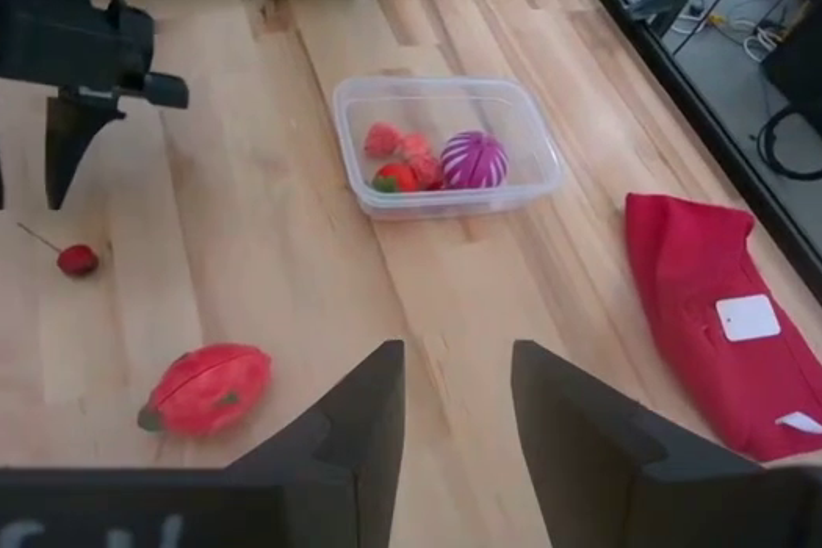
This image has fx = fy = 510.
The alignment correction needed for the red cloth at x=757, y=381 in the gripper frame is 0.259 m right and 0.167 m down.
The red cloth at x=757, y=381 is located 0.395 m from the end effector's fingertips.
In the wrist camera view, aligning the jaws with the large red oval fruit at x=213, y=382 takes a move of 0.124 m left and 0.102 m down.
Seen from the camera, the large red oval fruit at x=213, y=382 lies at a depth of 0.281 m.
